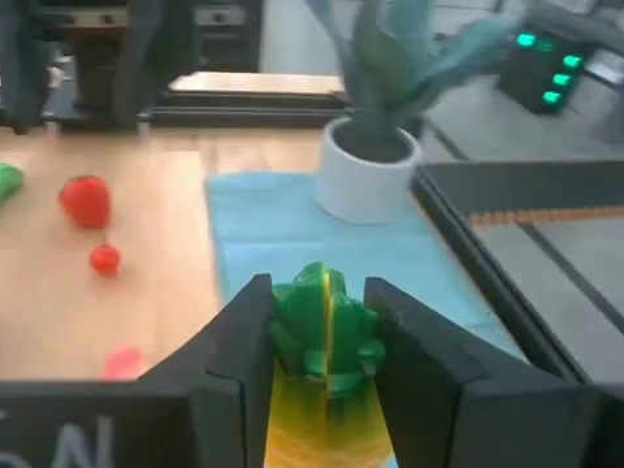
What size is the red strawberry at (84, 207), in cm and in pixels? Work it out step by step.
Actual span ~ 4.6 cm
Edge pixels: (84, 176), (84, 226)
Span in the image = 226 - 176 = 50 px
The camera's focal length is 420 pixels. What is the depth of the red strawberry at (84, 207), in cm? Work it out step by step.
Distance from the camera = focal length * actual span / span in the image = 420 * 4.6 / 50 = 38.6 cm
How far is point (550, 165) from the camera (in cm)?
227.4
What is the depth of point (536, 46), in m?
2.791
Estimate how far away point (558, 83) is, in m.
2.720
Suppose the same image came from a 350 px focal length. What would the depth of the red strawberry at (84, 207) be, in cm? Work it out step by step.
Distance from the camera = focal length * actual span / span in the image = 350 * 4.6 / 50 = 32.2 cm
